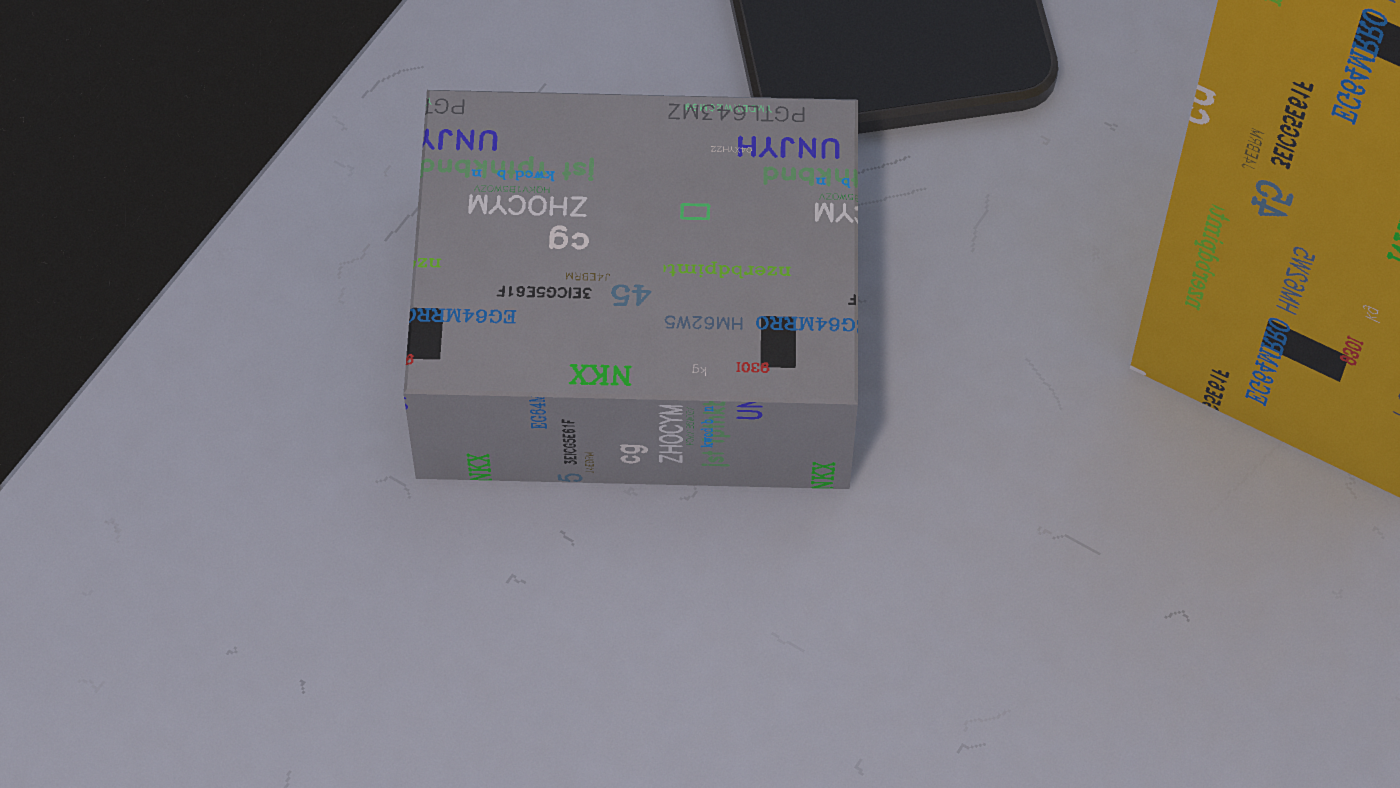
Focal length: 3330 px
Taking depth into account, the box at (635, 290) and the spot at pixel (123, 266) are 920 mm apart.
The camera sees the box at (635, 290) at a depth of 762 mm.
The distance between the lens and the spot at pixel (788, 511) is 782 mm.
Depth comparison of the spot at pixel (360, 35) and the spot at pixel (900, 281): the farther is the spot at pixel (360, 35).
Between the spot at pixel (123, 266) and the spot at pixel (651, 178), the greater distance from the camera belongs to the spot at pixel (123, 266).
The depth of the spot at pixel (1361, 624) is 769 mm.
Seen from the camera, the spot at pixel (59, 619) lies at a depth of 767 mm.
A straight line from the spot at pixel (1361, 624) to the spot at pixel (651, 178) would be 194 mm long.
